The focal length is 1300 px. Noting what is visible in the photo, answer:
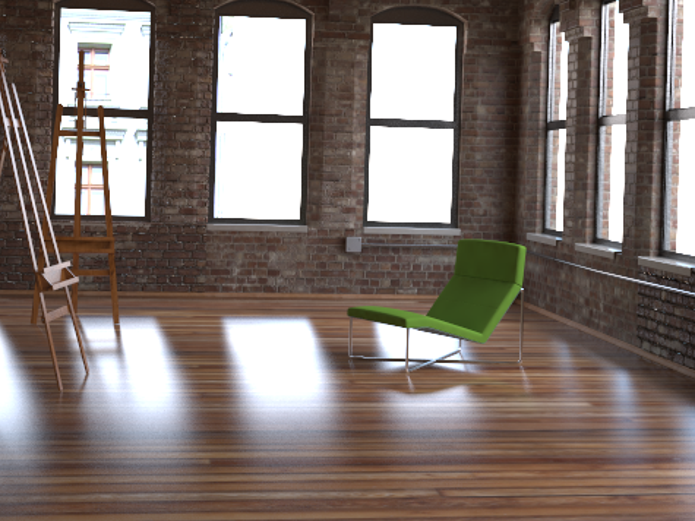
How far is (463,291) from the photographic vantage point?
346 inches

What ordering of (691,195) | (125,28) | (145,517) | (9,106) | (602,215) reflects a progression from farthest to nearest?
(125,28) > (602,215) > (691,195) > (9,106) > (145,517)

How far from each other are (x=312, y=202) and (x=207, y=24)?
1958 millimetres

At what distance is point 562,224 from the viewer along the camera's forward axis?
11.6 meters

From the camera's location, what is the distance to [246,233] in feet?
40.4

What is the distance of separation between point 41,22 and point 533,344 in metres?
5.54

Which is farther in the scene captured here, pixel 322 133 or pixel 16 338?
pixel 322 133

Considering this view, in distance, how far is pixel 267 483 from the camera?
5.26 metres

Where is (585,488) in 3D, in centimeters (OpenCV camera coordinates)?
(97, 92, 530)

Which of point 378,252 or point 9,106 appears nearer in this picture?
point 9,106

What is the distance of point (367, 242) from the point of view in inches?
491

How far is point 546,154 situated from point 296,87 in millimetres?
2486

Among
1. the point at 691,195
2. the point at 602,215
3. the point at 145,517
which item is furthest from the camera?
the point at 602,215

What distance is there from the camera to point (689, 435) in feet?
21.0

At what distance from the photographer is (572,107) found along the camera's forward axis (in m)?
10.8

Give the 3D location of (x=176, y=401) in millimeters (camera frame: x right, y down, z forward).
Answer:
(-903, 742, 6962)

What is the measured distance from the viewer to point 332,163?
40.6 feet

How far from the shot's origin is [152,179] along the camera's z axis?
40.1 ft

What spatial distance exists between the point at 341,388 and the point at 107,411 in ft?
4.74

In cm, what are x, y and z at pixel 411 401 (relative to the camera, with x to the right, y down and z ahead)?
(35, 77, 712)

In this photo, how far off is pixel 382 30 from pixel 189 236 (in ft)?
8.96

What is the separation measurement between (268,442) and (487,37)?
7301 mm
